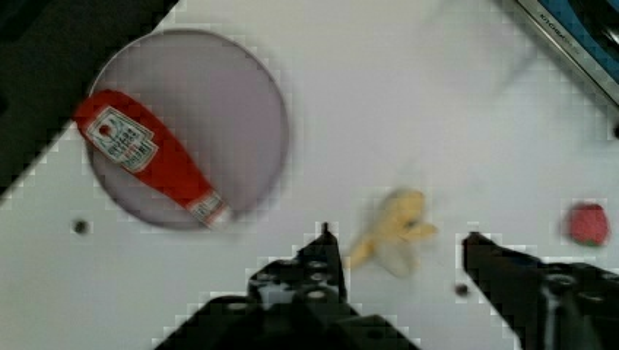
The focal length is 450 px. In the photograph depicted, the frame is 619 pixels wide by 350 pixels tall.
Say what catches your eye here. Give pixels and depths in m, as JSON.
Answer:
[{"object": "banana", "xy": [394, 229], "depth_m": 0.553}]

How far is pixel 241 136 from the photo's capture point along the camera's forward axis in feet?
1.712

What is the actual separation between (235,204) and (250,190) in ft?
0.078

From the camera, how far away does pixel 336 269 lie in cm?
12.6

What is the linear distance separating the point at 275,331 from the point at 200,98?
448mm

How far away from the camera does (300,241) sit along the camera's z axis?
54.5 cm

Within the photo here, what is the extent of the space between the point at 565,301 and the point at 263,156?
1.425 ft

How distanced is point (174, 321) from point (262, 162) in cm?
21.6

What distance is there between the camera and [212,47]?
52.1 centimetres

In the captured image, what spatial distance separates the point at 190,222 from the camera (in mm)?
529

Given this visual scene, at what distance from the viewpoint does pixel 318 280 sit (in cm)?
11.9

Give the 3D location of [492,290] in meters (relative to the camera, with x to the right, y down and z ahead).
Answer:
(0.060, 0.041, 0.154)

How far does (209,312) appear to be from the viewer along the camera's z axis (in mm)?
100

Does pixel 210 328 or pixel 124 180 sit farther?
pixel 124 180

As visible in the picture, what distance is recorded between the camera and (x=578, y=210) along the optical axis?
0.566m

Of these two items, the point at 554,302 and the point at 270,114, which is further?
the point at 270,114

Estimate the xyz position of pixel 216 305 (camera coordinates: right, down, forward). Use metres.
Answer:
(-0.023, 0.031, 0.103)
